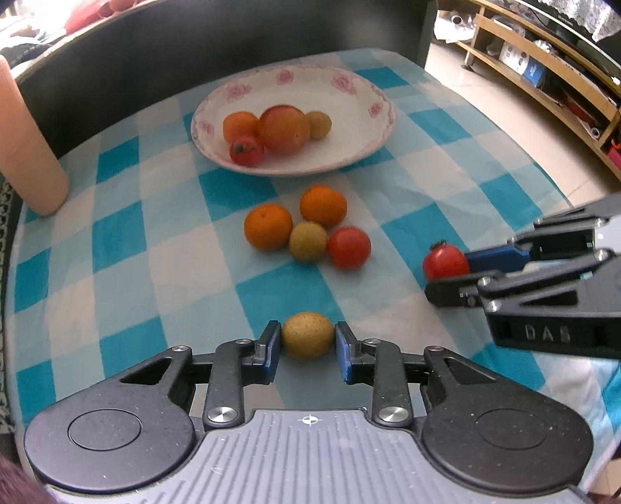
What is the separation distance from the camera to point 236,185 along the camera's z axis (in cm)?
23.0

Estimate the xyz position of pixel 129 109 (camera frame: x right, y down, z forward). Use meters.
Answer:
(-0.228, -0.194, 0.275)

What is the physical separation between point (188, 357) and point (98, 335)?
13.2 centimetres

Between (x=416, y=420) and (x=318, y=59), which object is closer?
(x=416, y=420)

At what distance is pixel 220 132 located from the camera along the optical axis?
0.796 ft

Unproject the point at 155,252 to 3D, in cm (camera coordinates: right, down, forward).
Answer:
(-11.8, -0.8, 20.0)

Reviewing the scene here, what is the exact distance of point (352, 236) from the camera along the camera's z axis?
0.18 meters

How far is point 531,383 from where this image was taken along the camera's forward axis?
15.1 centimetres

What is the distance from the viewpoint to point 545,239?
0.433ft

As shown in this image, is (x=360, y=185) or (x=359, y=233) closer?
(x=359, y=233)

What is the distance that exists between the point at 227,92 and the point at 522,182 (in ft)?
1.05

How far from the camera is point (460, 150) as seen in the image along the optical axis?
25.2 centimetres

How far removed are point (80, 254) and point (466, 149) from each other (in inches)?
15.08

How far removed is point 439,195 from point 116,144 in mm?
350

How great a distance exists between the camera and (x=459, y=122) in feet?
0.90

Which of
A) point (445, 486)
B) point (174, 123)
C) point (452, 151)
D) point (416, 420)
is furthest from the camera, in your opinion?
point (174, 123)

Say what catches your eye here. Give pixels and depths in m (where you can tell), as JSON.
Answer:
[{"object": "yellow-brown fruit", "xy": [307, 335], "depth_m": 0.143}, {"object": "floral-rimmed plate", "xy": [349, 155]}]

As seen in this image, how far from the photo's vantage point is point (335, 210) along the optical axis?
0.626 feet
